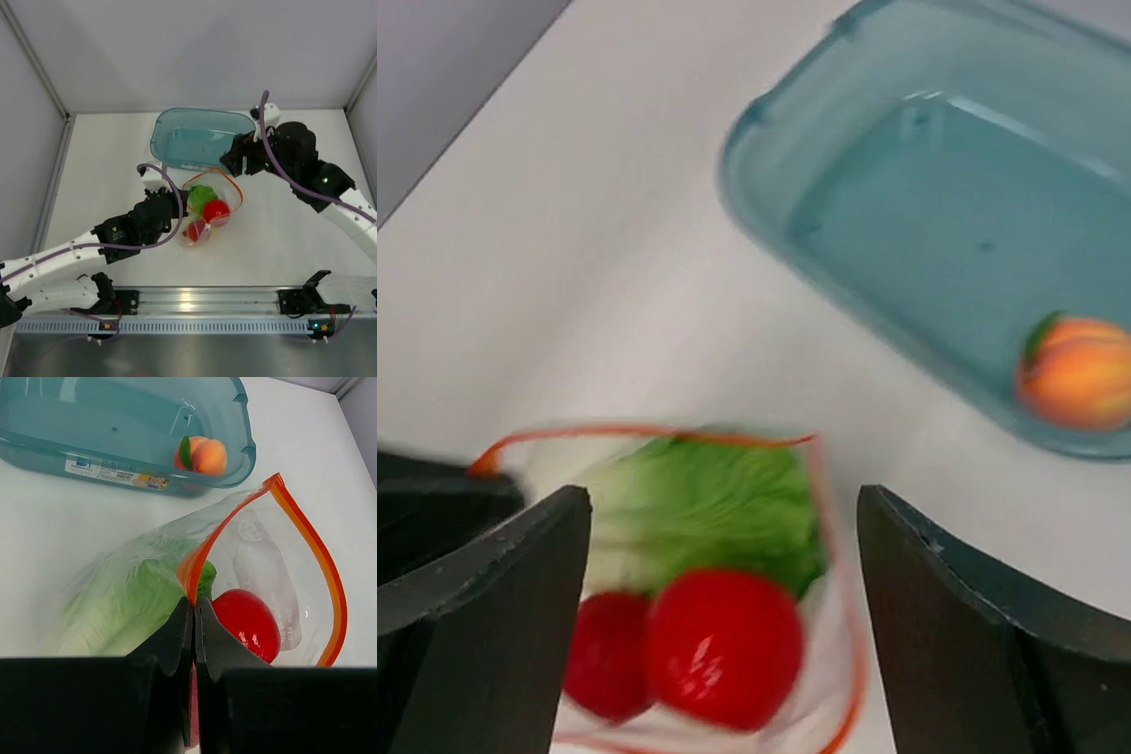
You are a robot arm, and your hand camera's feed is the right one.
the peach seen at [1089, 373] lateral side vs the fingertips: Right
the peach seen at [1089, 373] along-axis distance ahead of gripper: 0.170 m
